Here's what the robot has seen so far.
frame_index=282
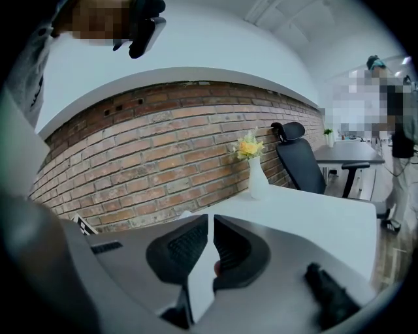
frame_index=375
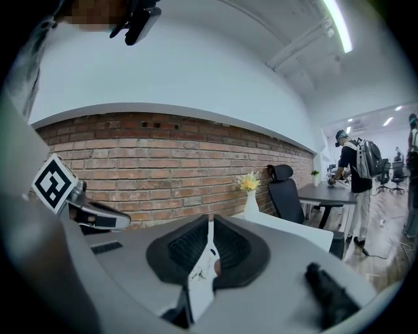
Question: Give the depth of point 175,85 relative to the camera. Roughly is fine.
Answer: Around 453 millimeters.

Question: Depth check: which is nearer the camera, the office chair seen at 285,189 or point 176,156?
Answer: Looks like point 176,156.

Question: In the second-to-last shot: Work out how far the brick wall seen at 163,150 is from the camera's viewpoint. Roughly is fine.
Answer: Looks like 439 millimeters.

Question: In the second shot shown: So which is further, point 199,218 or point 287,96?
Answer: Point 287,96 is the farther one.

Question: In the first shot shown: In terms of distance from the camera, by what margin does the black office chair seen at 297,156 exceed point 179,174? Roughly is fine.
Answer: Approximately 72 millimeters.

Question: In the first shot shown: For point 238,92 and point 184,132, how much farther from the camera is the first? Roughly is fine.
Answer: Looks like 102 millimeters.

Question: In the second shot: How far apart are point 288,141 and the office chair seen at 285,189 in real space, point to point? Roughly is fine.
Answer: The distance is about 705 millimeters.

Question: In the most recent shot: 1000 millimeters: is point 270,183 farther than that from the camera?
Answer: No

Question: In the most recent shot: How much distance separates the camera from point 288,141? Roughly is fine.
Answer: It's roughly 1084 millimeters from the lens.

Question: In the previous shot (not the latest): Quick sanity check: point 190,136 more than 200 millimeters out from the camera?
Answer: Yes

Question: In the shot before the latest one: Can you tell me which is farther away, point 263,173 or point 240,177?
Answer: It would be point 240,177.

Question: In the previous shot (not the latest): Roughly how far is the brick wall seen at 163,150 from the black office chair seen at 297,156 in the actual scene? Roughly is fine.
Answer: Around 814 millimeters.

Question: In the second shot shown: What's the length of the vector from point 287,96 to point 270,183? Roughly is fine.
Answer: Somewhere around 1520 millimeters.

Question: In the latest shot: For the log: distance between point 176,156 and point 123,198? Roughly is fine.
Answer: 390 millimeters

